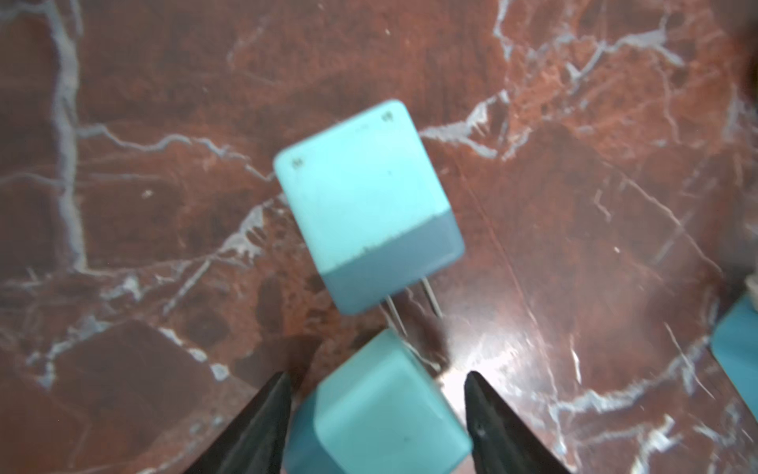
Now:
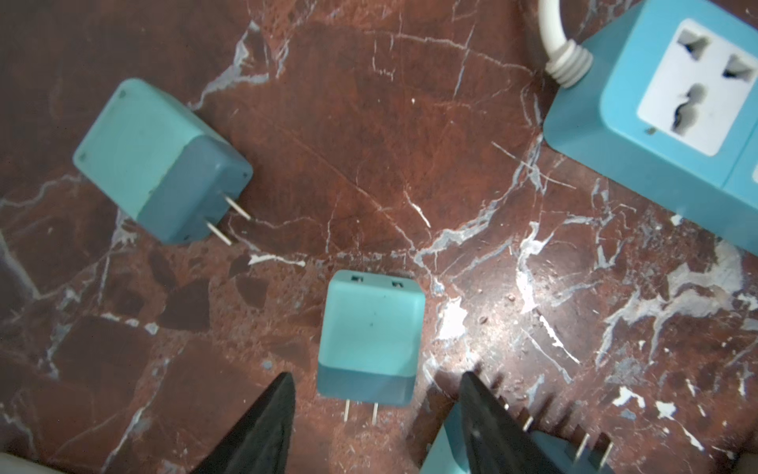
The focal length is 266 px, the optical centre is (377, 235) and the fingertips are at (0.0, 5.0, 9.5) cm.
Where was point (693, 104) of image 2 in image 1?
out of view
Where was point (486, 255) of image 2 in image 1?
[616, 433]
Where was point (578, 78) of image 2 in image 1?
out of view
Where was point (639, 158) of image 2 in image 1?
out of view
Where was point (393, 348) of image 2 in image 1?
out of view
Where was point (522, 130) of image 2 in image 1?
[694, 325]
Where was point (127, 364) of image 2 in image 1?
[161, 405]
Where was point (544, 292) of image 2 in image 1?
out of view
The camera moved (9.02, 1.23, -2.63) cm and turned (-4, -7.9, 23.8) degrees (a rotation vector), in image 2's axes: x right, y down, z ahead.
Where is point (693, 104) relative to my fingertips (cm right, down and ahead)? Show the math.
Match in image 1: out of view, so can't triangulate
Depth ~ 9.5 cm
Right of the camera ~ 11.3 cm
Down from the camera ~ -4.4 cm
Offset = (right, down, depth) - fingertips = (11.3, -4.4, 9.5) - (0.0, 5.0, 9.5) = (11.3, -9.4, 0.0) cm
Between the fingers? no
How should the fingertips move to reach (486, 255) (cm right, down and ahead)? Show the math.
Match in image 1: (616, 433)
Lens distortion: small
Corrected for the turn = (616, 433) rotated by (4, 7.9, -23.8) degrees = (748, 303)
Disparity in x = 748 - 486 = 262 px
Pixels from centre = 748 - 377 = 371 px
Depth = (focal length * move right - pixels from centre * move ahead) / disparity = (266 * 9.02 - 371 * (-2.63)) / 262 = (2399.32 - (-975.73)) / 262 = 3375.05 / 262 = 12.9 cm
Right of the camera = (x - centre x) * depth / focal length = (486 - 377) * 12.9 / 266 = 5.3 cm
Down from the camera = (y - centre y) * depth / focal length = (255 - 235) * 12.9 / 266 = 1.0 cm
Offset = (right, down, depth) - fingertips = (5.3, 1.0, 12.9) - (0.0, 5.0, 9.5) = (5.3, -4.0, 3.4) cm
Between the fingers? no
